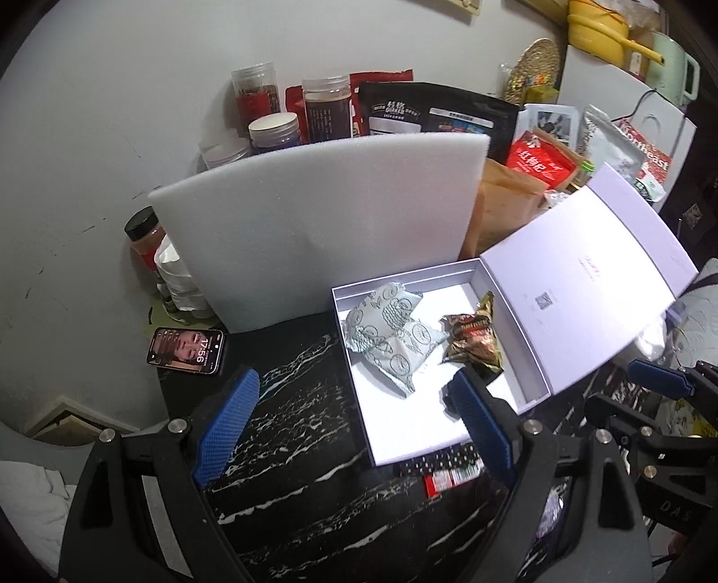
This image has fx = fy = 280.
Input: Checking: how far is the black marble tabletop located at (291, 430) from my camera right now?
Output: The camera is 12.1 inches from the black marble tabletop located at (291, 430).
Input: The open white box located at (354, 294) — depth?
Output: About 14.8 inches from the camera.
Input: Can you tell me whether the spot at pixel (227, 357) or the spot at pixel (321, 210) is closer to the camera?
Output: The spot at pixel (321, 210) sits closer.
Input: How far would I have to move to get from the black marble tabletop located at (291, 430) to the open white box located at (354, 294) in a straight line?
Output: About 7.8 inches apart.
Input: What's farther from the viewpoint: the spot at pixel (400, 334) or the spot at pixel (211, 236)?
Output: My answer is the spot at pixel (400, 334).
